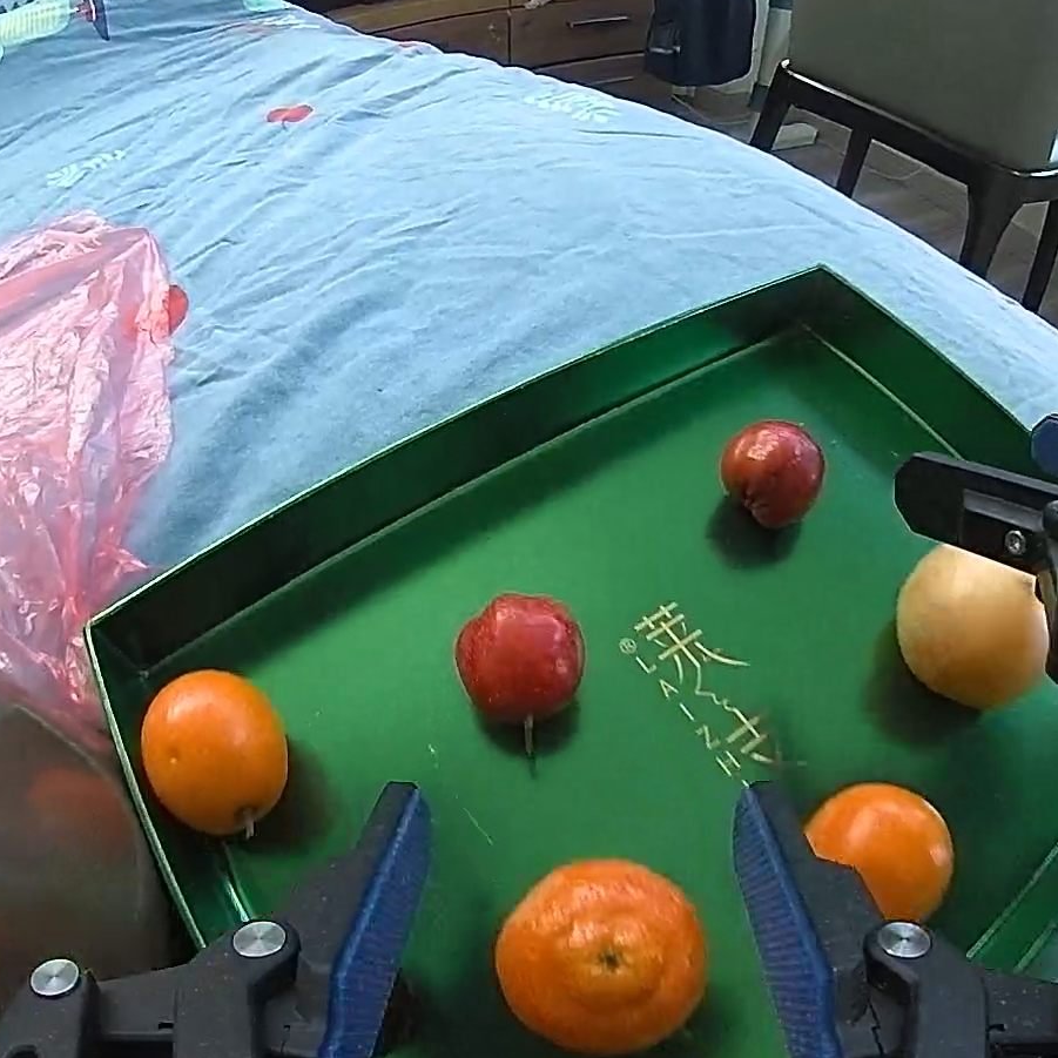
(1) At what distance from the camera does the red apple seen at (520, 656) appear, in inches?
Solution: roughly 6.9 in
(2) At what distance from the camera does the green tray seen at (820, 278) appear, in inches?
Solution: roughly 10.3 in
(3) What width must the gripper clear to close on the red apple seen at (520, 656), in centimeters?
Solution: roughly 3.3 cm
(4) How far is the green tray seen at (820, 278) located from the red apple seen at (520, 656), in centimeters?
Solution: roughly 20.5 cm
